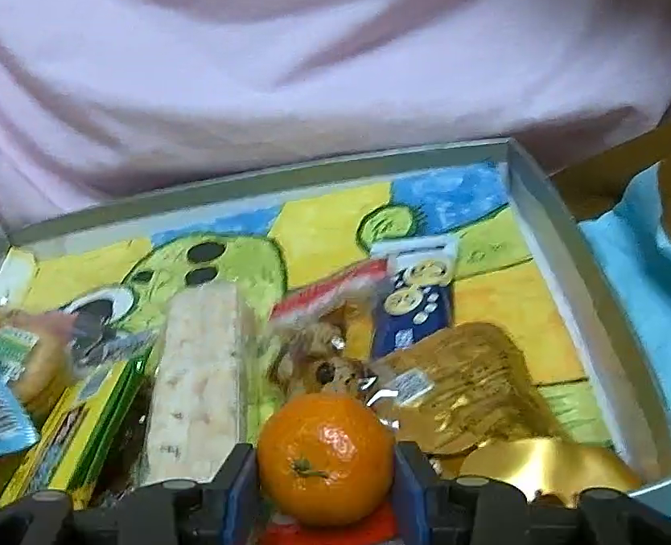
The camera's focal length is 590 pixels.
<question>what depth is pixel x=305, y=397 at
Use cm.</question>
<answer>13.8 cm</answer>
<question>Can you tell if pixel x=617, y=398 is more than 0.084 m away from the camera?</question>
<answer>yes</answer>
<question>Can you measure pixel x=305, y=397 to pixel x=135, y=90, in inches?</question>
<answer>11.0 in</answer>
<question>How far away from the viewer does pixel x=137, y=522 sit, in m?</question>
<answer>0.078 m</answer>
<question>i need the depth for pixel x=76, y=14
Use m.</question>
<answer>0.356 m</answer>
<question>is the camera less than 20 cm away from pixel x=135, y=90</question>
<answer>no</answer>
